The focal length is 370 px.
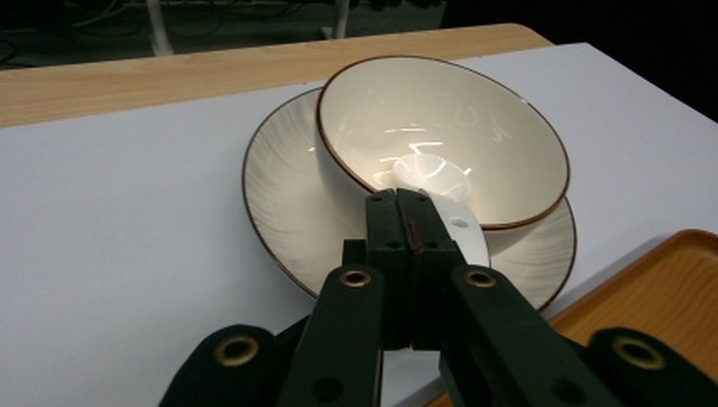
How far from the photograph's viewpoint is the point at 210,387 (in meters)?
0.051

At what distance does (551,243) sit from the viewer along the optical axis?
0.220 meters

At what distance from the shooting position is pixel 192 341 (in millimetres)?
166

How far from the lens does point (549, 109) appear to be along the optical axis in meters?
0.380
